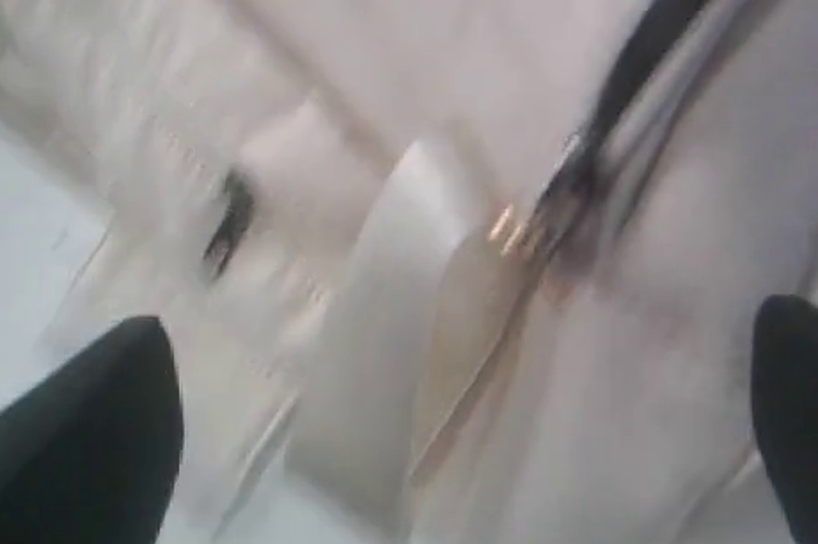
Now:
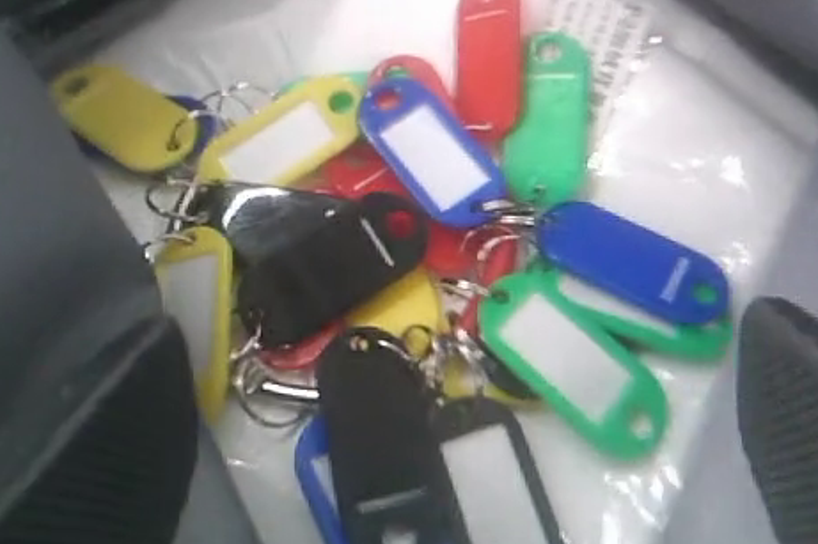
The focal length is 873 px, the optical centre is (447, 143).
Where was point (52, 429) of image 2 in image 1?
on the gripper
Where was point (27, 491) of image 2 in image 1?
on the gripper
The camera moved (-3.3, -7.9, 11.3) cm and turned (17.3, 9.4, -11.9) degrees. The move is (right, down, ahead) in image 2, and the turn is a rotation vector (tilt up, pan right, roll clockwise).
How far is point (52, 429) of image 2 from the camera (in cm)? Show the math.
Match in image 1: it moves with the camera, so can't triangulate
Depth ≈ 8.8 cm
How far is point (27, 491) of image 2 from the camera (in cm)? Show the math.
Match in image 1: it moves with the camera, so can't triangulate
Depth ≈ 7.8 cm
